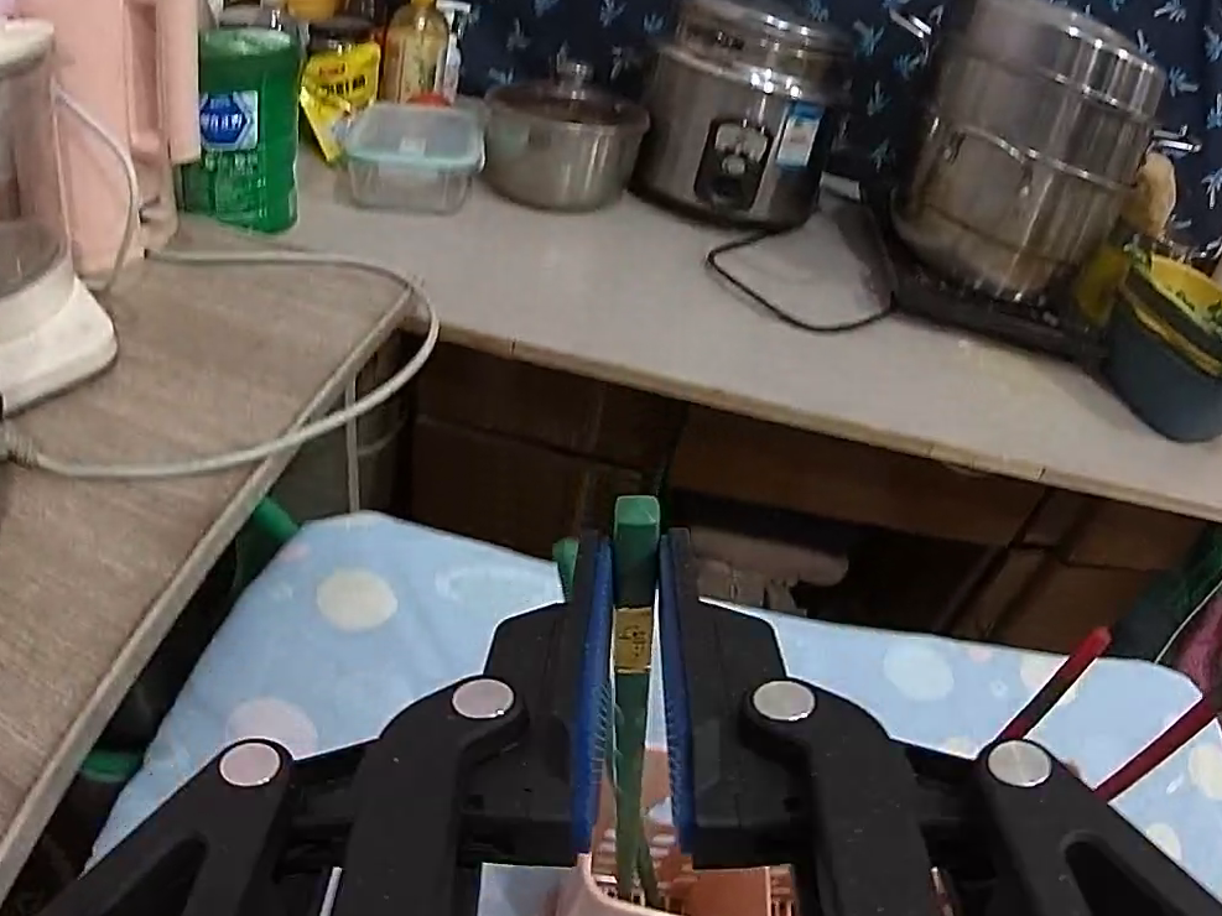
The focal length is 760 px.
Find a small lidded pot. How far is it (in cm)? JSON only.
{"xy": [563, 139], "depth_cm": 78.8}
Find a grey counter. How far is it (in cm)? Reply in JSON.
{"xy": [669, 306], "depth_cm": 70.4}
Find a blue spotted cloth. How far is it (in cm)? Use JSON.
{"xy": [334, 628], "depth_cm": 38.6}
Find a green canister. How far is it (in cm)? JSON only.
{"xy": [248, 126], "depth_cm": 58.1}
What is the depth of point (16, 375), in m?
0.358
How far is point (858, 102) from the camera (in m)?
1.039
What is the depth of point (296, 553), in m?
0.427
